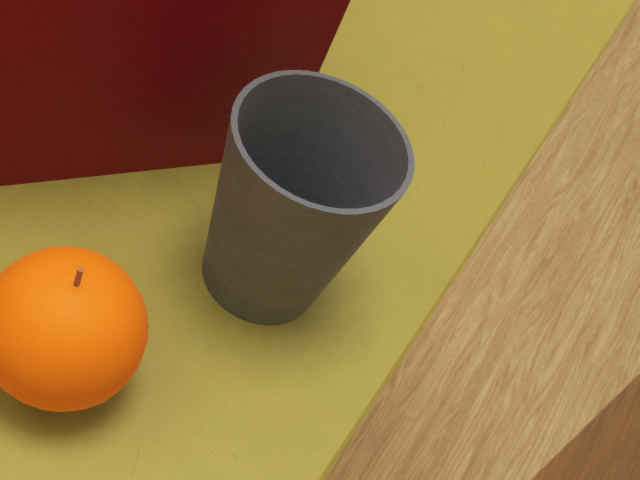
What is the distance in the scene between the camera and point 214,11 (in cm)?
50.0

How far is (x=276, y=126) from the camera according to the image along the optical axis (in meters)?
0.52

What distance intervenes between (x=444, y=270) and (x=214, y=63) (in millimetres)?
172

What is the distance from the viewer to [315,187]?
0.55 meters

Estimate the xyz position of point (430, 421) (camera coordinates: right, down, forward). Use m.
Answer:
(0.150, 0.246, 1.489)

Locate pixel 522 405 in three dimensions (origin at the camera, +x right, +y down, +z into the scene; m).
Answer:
(0.287, 0.235, 1.559)

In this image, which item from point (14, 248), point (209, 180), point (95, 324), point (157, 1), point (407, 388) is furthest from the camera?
point (407, 388)

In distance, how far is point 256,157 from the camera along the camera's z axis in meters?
0.53

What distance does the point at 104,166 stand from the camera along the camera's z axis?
0.56 meters

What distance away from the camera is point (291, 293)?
51.2cm

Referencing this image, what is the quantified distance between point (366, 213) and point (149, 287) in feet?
0.42

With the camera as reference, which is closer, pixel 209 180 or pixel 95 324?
pixel 95 324

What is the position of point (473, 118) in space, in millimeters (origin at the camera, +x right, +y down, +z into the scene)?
(97, -76, 691)

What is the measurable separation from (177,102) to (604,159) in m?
1.55

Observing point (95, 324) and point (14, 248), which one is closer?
point (95, 324)

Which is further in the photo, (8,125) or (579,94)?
(579,94)

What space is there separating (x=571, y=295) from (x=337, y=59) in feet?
3.71

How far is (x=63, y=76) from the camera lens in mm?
495

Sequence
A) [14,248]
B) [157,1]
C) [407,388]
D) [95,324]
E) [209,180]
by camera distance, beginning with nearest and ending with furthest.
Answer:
[95,324]
[157,1]
[14,248]
[209,180]
[407,388]

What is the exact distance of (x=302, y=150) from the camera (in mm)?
534

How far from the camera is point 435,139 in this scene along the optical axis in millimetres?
666

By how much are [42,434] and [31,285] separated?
71 mm

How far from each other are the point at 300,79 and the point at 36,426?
19.3 centimetres
